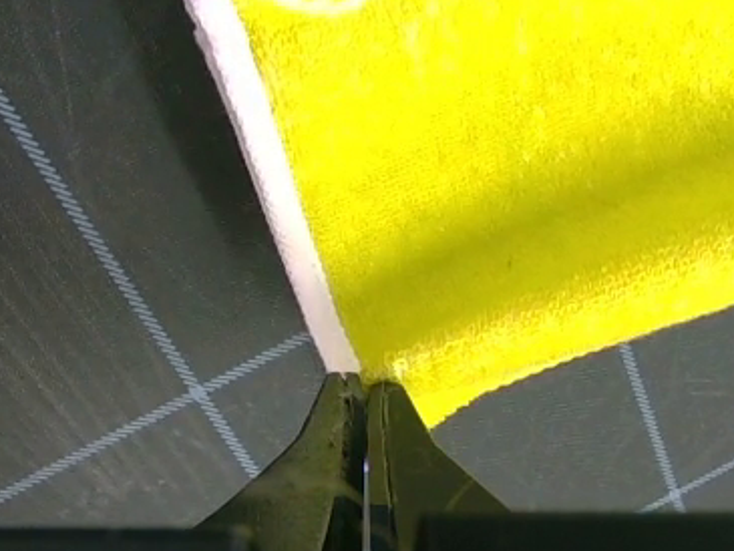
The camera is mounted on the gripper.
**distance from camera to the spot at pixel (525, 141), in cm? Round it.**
18 centimeters

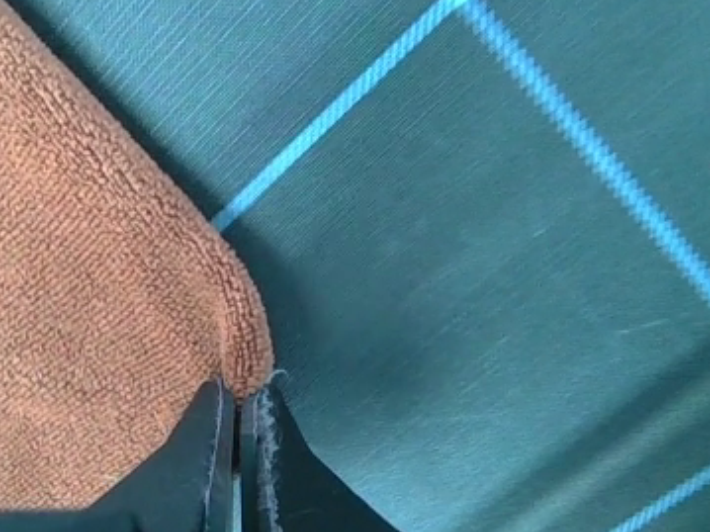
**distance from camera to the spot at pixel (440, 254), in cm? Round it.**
15 centimeters

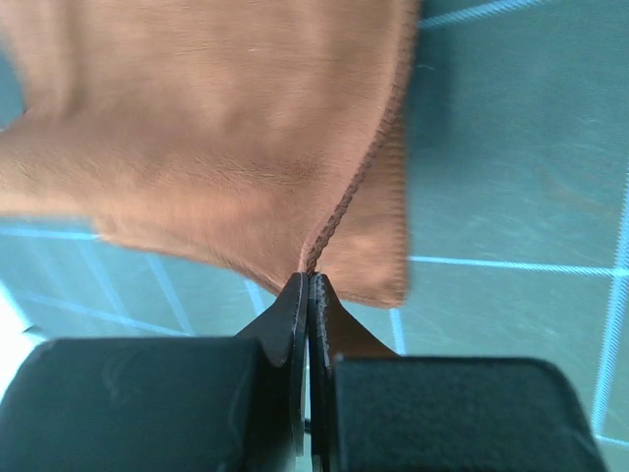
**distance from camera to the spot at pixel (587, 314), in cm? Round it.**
17 centimeters

